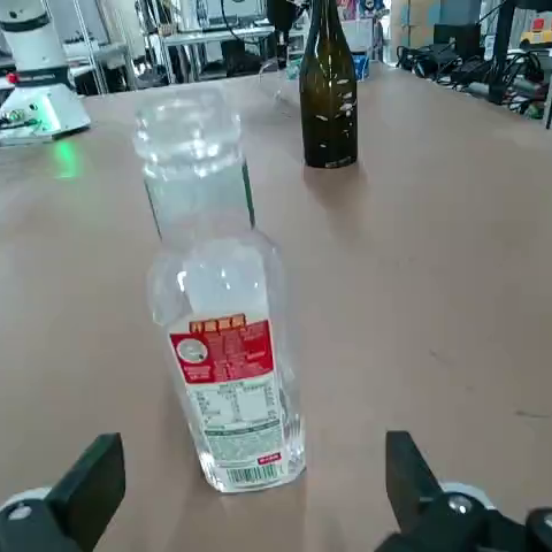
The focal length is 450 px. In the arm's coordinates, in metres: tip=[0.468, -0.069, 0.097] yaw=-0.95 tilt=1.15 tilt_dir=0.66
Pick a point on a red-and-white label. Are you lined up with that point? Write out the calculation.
Red-and-white label: pixel (227, 368)
Spot straight below the gripper: below the image
Offset right in the image ≈ -0.017 m
Offset up in the image ≈ 0.040 m
Image right, in the arm's axes = (cos(yaw), sin(yaw)) = (cos(-0.95), sin(-0.95)) = (0.582, -0.813)
Image up, in the arm's axes = (-sin(yaw), cos(yaw)) = (0.813, 0.582)
Move = offset right * image right + offset up * image up = -0.017 * (0.582, -0.813) + 0.040 * (0.813, 0.582) = (0.023, 0.037) m
Goal = tip + move = (0.468, -0.069) + (0.023, 0.037) = (0.491, -0.032) m
Distance to move = sqrt(0.023^2 + 0.037^2) = 0.044 m
Lined up (within 0.02 m)? 0.044 >= 0.02, so no
